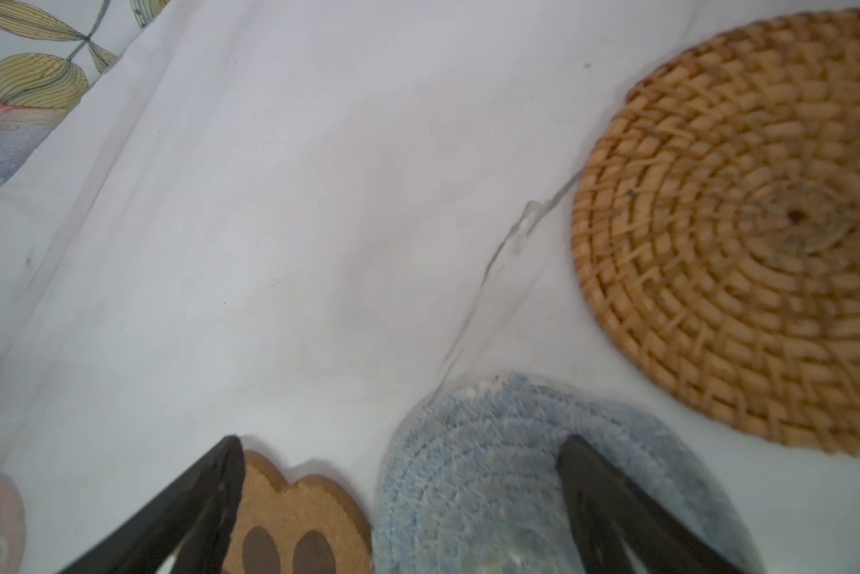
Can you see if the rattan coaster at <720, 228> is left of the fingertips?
no
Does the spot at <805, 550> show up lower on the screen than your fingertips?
Yes.
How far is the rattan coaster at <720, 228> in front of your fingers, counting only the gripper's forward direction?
Close to 2 cm.
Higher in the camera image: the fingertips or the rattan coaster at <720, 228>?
In the camera image, the rattan coaster at <720, 228> appears higher than the fingertips.
